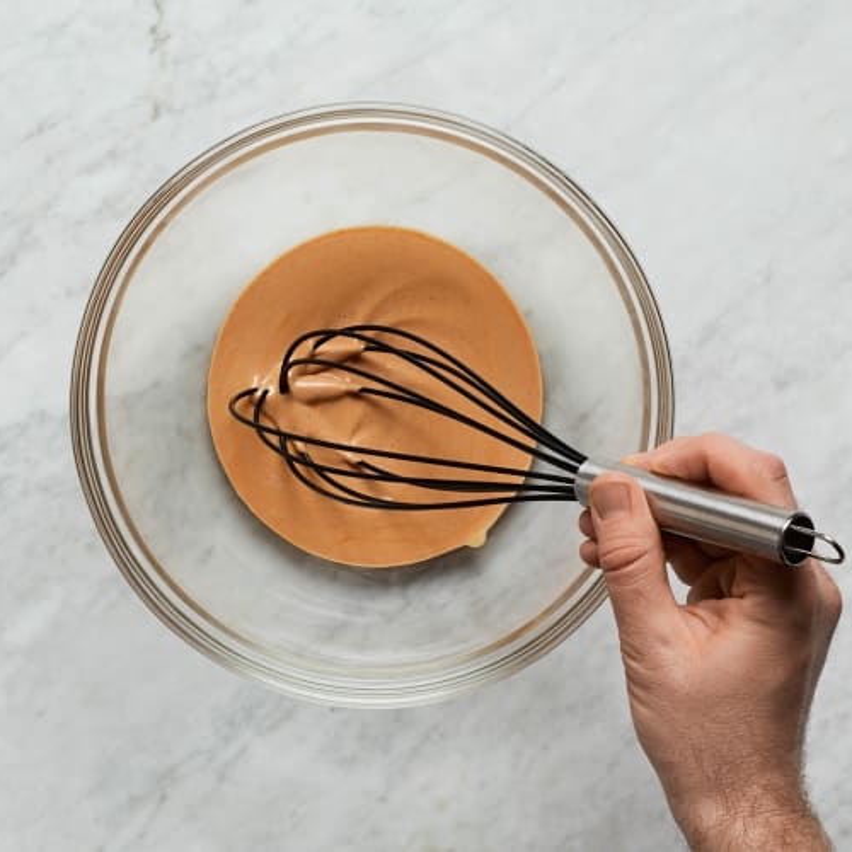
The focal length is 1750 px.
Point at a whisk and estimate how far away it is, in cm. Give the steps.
Pixel: (500, 426)
Opposite edges: (234, 396), (842, 554)
Span in the image = √((842 − 234)² + (554 − 396)²) = 628 px
Physical span ≈ 26.6 cm
Distance = focal length × physical span / span in the image = 1750 × 26.6 / 628 = 74.1 cm
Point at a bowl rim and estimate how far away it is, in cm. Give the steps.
Pixel: (96, 425)
Opposite edges: (224, 665), (474, 123)
Span in the image = √((474 − 224)² + (665 − 123)²) = 597 px
Physical span ≈ 26.1 cm
Distance = focal length × physical span / span in the image = 1750 × 26.1 / 597 = 76.5 cm
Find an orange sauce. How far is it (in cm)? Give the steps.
Pixel: (341, 414)
Opposite edges: (317, 554), (409, 230)
Span in the image = √((409 − 317)² + (554 − 230)²) = 337 px
Physical span ≈ 14.7 cm
Distance = focal length × physical span / span in the image = 1750 × 14.7 / 337 = 76.3 cm
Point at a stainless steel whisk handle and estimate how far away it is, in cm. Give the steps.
Pixel: (721, 517)
Opposite edges: (578, 472), (840, 554)
Span in the image = √((840 − 578)² + (554 − 472)²) = 275 px
Physical span ≈ 9.9 cm
Distance = focal length × physical span / span in the image = 1750 × 9.9 / 275 = 63.0 cm
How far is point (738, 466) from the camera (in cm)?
66.9
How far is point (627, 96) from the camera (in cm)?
79.6
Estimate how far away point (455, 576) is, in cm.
77.4
